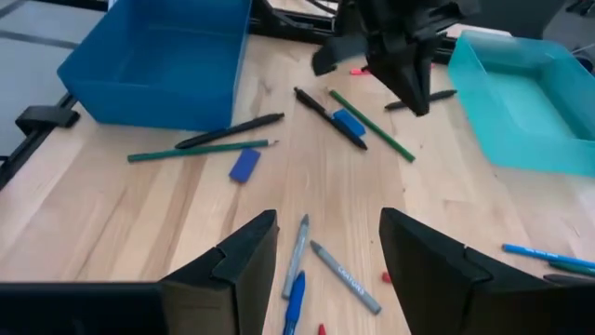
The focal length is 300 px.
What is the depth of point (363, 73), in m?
0.50
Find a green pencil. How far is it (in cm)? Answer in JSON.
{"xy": [200, 151], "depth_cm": 35.4}
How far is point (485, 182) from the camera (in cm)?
38.1
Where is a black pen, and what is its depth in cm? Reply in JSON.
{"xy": [233, 131], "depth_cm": 37.6}
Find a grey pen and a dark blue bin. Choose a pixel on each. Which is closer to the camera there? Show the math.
Grey pen: pixel (344, 275), depth ≈ 28.2 cm
Dark blue bin: pixel (159, 60), depth ≈ 45.7 cm
Compare the depths: 28.2 < 45.7
Closer: grey pen
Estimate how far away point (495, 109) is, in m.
0.39
